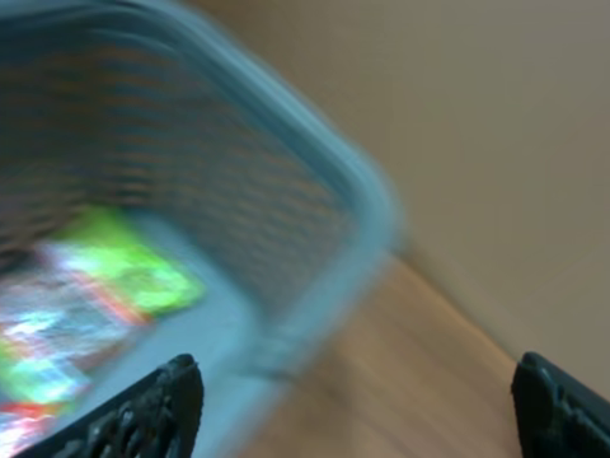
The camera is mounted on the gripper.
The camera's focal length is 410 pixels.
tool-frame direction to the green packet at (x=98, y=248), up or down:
down
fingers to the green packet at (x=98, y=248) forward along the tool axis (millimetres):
303
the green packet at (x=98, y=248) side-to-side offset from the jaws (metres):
0.27 to the left
